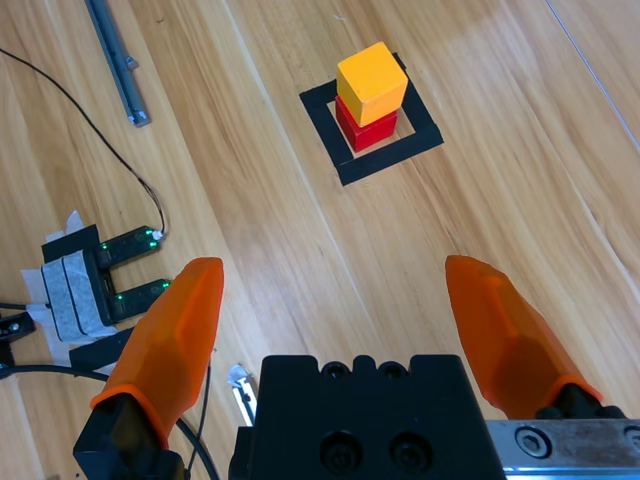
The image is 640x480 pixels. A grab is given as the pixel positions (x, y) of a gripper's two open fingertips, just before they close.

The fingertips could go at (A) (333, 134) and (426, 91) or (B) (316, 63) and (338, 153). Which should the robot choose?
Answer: A

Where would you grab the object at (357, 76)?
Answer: [[335, 134], [403, 56]]

